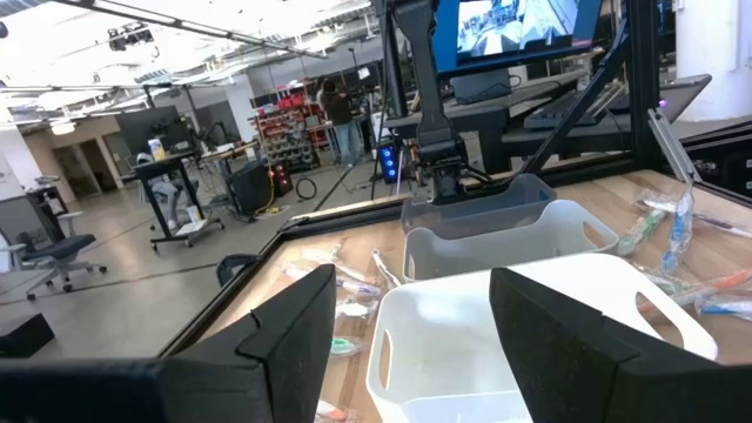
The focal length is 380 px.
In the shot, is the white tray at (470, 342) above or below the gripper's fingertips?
below
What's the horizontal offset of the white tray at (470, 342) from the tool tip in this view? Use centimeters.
7.1 cm to the right
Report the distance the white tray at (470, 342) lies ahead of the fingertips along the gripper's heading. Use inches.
about 7.2 in
